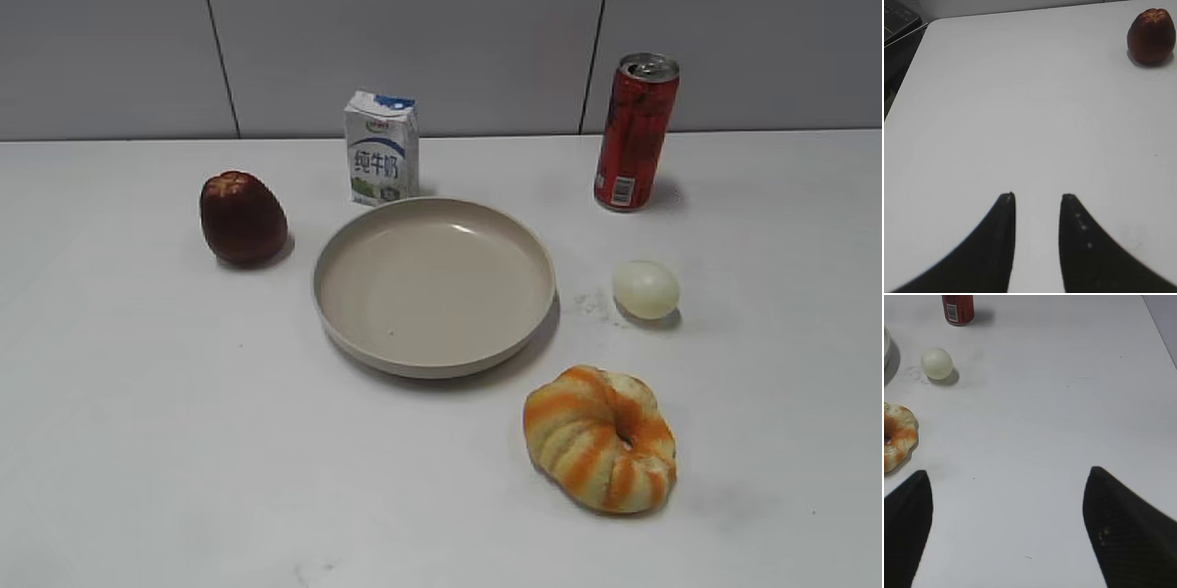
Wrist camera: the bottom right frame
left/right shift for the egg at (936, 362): 10.2 cm left
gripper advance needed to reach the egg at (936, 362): 35.0 cm
